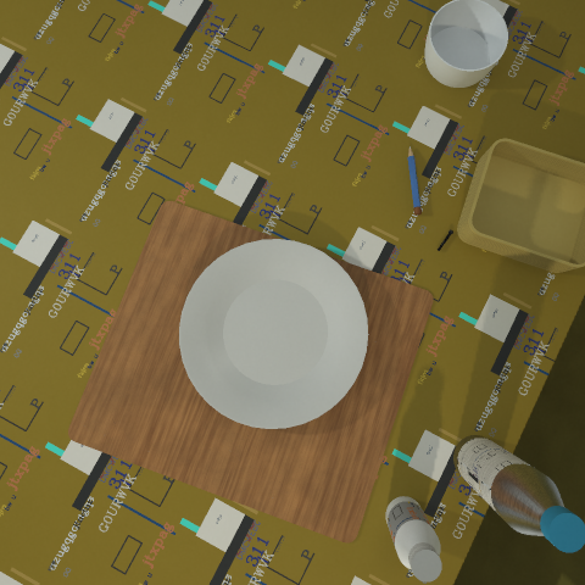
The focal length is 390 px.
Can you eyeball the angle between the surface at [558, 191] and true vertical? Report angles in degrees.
90°
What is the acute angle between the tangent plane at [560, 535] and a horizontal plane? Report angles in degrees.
0°
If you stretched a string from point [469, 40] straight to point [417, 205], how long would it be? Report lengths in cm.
25.7 centimeters
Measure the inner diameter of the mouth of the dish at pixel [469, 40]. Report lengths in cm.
10.0 centimeters
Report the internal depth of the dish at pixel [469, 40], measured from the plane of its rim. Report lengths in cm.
4.0 centimeters
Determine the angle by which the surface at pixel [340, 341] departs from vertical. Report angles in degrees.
70°
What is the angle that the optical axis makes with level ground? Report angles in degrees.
82°
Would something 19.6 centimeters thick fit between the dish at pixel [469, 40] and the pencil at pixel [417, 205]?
no
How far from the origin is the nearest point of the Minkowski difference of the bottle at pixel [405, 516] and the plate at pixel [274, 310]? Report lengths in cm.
13.9 centimeters
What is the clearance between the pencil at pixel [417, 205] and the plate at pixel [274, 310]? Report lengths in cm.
12.6 centimeters
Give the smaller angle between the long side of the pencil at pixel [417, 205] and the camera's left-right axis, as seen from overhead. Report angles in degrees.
85°
